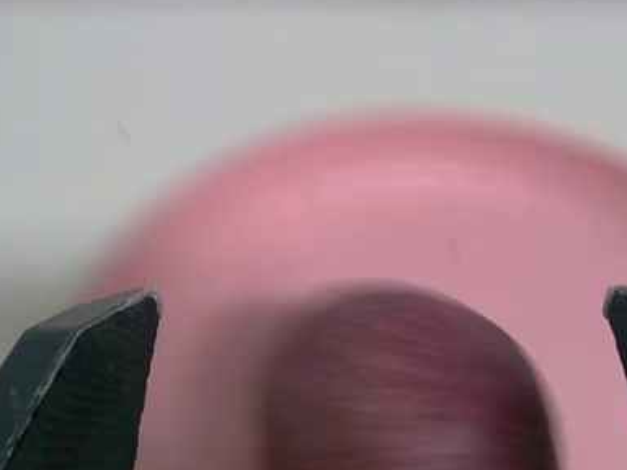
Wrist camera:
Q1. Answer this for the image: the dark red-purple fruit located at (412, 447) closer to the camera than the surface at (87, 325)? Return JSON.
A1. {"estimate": false}

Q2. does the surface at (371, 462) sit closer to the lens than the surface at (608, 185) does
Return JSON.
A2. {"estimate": true}

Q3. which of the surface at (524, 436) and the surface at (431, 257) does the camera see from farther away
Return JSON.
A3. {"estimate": "surface at (431, 257)"}

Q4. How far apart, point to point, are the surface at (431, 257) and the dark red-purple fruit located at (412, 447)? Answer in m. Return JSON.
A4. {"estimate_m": 0.098}

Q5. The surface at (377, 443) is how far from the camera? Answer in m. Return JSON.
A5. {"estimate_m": 0.101}

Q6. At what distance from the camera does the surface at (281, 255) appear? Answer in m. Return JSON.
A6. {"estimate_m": 0.184}

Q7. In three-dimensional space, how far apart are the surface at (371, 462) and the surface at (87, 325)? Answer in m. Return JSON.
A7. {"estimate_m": 0.050}

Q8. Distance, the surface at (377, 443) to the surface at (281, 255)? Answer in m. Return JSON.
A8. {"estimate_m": 0.089}

